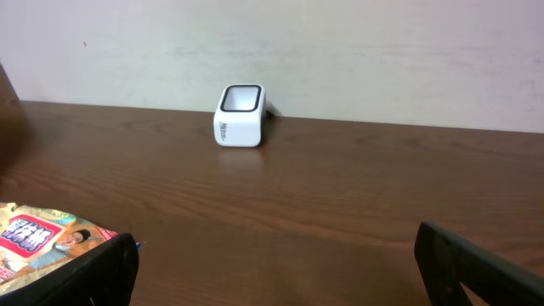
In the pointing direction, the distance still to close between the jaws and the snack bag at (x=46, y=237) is 155 mm.
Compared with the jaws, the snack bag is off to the left.
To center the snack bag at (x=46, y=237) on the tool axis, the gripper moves 241 mm to the left and 135 mm down.
